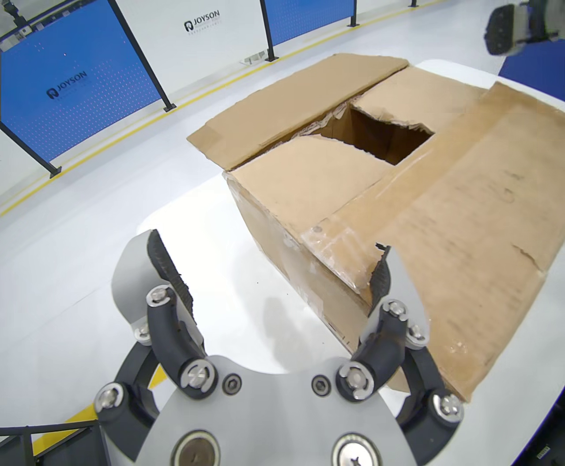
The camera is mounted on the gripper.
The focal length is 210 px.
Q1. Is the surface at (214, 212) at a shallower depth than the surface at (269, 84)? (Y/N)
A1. Y.

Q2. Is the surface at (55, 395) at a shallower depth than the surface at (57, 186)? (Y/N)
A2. Y.

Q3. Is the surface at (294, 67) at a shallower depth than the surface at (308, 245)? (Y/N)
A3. N.

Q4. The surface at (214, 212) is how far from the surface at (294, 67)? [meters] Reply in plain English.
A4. Best guess: 2.76 m.

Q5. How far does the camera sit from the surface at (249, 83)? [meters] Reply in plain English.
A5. The depth is 2.33 m.

